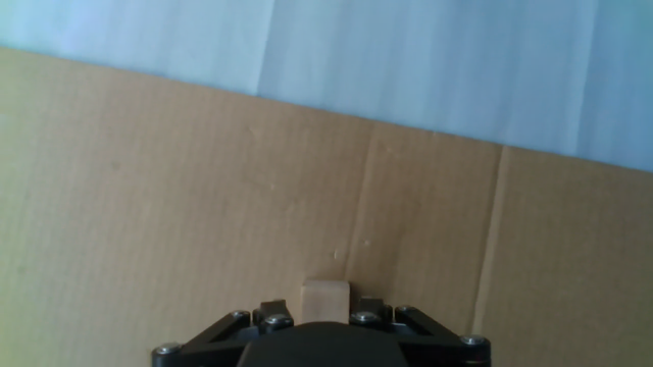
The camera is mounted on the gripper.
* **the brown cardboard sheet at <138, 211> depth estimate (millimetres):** 312
